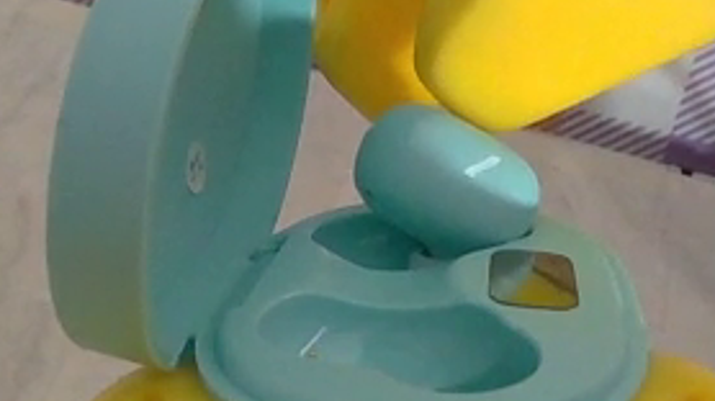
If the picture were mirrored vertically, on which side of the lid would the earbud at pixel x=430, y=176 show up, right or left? right
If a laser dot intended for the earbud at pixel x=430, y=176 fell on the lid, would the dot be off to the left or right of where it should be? left
